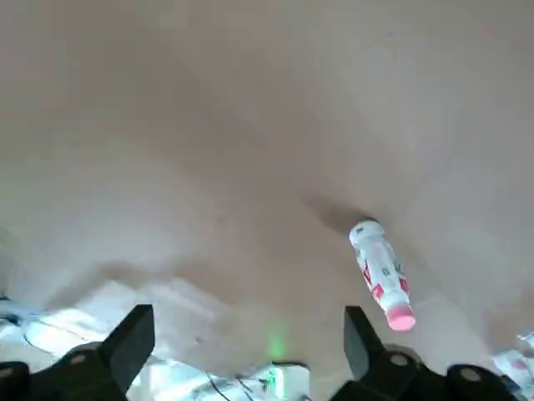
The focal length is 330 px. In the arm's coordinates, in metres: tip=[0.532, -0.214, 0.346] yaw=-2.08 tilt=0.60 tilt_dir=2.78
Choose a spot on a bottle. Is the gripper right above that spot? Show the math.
Bottle: pixel (380, 275)
Spot straight below the gripper: (238, 68)
Offset right in the image ≈ 0.212 m
Offset up in the image ≈ -0.304 m
Image right, in the arm's axes = (cos(yaw), sin(yaw)) = (cos(-2.08), sin(-2.08)) = (-0.487, -0.873)
Image up, in the arm's axes = (-sin(yaw), cos(yaw)) = (0.873, -0.487)
Move = offset right × image right + offset up × image up = 0.212 × (-0.487, -0.873) + (-0.304) × (0.873, -0.487) = (-0.369, -0.037) m
Target = tip + move = (0.532, -0.214) + (-0.369, -0.037) = (0.163, -0.251) m
Distance to move = √((-0.369)² + (-0.037)²) = 0.371 m
Lined up (within 0.02 m)? 0.371 ≥ 0.02, so no
